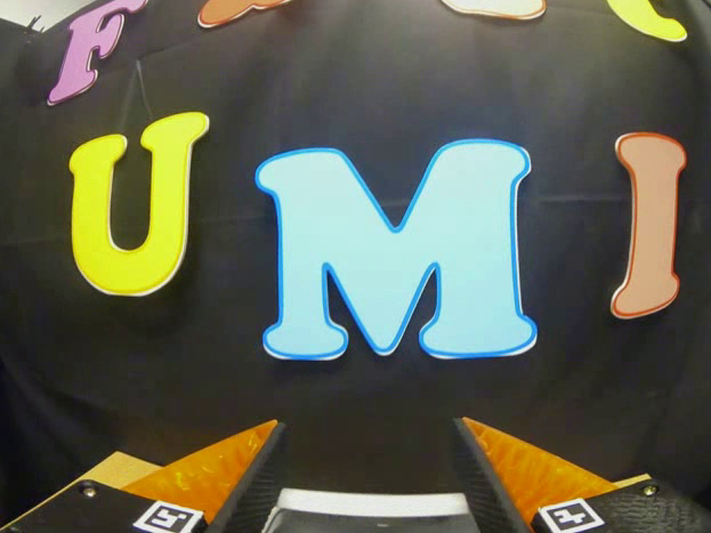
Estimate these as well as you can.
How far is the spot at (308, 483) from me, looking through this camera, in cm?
around 51.2 centimetres

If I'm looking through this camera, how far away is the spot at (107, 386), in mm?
around 541 millimetres

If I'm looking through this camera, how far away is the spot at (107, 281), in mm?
around 488 millimetres

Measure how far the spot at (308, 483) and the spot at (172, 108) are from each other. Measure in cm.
around 72.1 centimetres

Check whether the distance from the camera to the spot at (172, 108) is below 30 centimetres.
no

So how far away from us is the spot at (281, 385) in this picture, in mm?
around 476 millimetres

